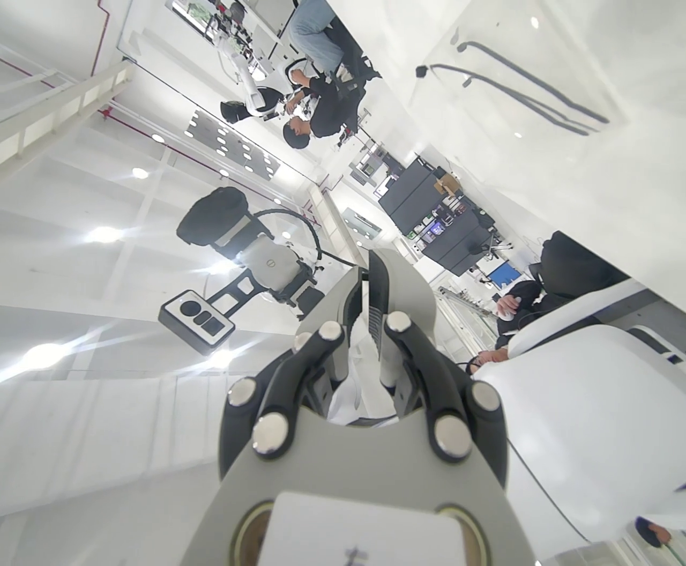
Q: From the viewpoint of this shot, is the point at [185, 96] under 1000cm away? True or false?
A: True
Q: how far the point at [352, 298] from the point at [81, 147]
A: The distance is about 693.7cm.
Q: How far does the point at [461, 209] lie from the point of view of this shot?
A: I'd estimate 431.4cm.
